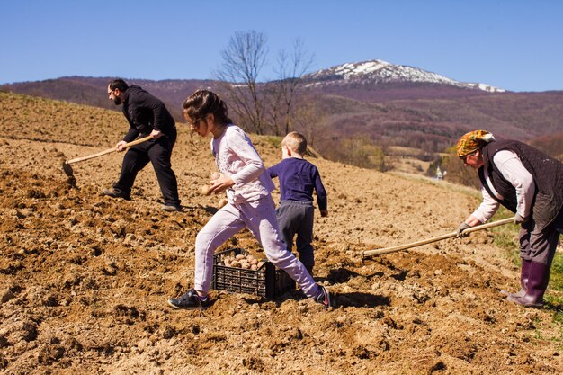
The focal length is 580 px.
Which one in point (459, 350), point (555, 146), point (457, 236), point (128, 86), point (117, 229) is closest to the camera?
point (459, 350)

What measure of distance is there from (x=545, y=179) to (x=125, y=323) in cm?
379

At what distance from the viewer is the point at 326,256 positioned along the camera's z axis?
6965 mm

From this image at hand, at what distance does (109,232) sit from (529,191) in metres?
4.57

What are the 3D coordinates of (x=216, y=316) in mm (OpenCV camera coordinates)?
(-559, 1103, 4965)

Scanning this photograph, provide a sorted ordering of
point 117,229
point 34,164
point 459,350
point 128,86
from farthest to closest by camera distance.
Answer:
point 34,164 → point 128,86 → point 117,229 → point 459,350

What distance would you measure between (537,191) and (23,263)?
4.85 meters

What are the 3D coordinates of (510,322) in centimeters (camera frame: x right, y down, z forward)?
(205, 121, 517)

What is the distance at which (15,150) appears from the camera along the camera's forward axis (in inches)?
410

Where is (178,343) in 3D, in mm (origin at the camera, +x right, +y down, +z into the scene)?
(-795, 1201, 4469)

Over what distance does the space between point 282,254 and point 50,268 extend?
245 centimetres

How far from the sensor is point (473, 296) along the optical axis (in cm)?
576

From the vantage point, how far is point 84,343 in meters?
4.38

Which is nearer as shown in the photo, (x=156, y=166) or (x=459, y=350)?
(x=459, y=350)

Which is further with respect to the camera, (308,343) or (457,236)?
(457,236)

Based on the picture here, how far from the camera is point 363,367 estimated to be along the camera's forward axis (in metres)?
4.18

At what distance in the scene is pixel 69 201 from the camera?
7.68 m

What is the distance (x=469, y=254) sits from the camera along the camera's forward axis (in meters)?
8.10

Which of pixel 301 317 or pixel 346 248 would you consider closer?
pixel 301 317

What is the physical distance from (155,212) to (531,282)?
4.83 meters

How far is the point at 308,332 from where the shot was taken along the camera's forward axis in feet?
15.5

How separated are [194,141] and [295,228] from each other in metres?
10.1

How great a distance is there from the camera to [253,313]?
4953mm
